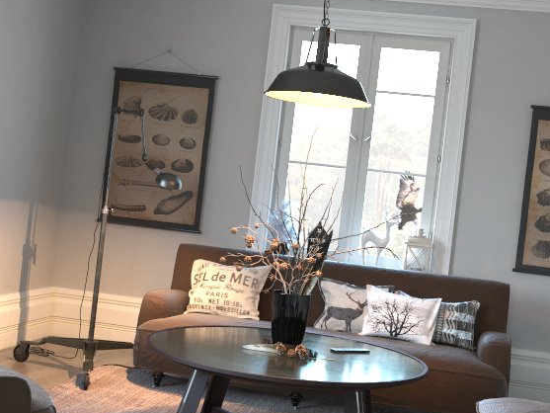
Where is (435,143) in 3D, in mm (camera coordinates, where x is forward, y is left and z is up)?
(6061, -1123, 438)

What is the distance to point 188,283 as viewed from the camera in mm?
5693

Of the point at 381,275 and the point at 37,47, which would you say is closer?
the point at 381,275

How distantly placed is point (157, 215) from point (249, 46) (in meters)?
1.39

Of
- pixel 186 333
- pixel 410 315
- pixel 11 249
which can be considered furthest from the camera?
pixel 11 249

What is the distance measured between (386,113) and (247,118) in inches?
39.2

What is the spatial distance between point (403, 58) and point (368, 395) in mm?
2694

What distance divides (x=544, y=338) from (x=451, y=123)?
5.21 feet

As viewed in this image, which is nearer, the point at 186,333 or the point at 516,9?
the point at 186,333

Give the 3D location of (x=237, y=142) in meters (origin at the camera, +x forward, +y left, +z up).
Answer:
(6.31, 0.27, 0.46)

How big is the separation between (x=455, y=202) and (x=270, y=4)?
1930mm

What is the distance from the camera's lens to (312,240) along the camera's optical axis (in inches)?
245

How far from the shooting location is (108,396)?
15.6ft

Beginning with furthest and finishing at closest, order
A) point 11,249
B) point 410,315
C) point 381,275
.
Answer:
point 11,249, point 381,275, point 410,315

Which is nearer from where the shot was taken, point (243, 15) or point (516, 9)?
point (516, 9)

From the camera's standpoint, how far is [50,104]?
6.22m

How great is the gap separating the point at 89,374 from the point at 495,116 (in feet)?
10.3

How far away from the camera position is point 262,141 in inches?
245

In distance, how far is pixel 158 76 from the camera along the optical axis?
20.9 feet

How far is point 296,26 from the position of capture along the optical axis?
6.26m

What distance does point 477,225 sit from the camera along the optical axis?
5.96 m

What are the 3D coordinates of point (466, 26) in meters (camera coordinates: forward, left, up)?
(5.97, -1.32, 1.24)

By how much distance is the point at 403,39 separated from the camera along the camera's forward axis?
6116 millimetres
